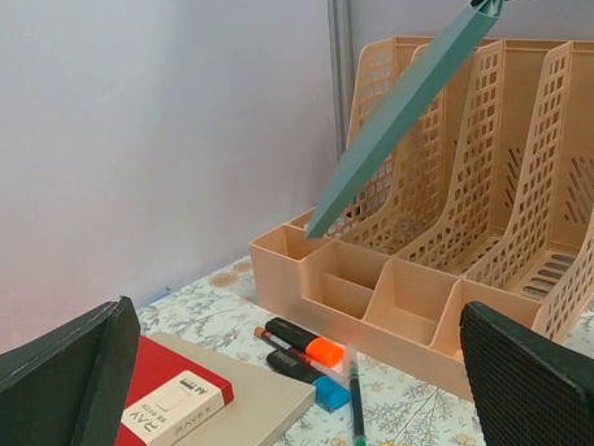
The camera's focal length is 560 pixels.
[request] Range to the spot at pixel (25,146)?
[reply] 0.584 m.
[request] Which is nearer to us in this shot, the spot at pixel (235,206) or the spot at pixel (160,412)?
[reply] The spot at pixel (160,412).
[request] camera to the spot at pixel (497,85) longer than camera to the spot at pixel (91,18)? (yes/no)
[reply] Yes.
